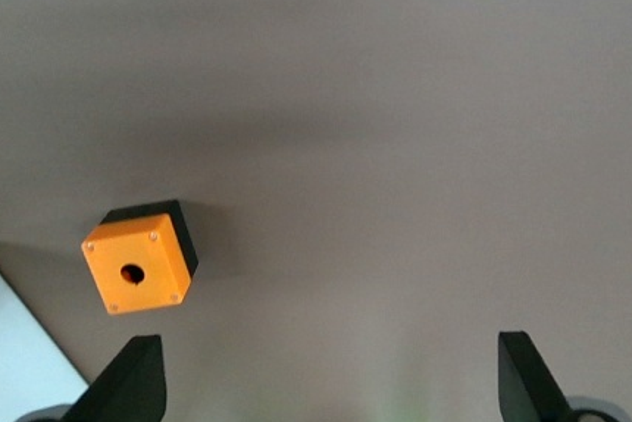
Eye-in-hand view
- Are my finger tips less than 60cm off from the orange box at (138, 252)? Answer yes or no.
- Yes.
